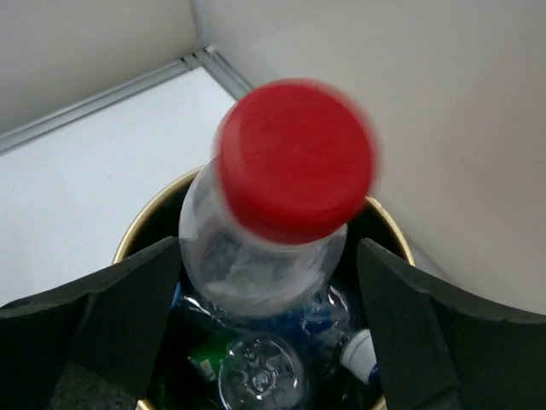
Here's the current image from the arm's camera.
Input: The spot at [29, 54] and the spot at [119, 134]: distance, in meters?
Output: 0.20 m
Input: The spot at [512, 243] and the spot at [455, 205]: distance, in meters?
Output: 0.08 m
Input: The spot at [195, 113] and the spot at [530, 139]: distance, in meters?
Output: 0.54 m
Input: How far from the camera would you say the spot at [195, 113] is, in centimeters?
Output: 66 cm
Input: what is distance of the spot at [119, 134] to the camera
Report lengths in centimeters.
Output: 63 cm
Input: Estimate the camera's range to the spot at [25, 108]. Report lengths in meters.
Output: 0.65 m
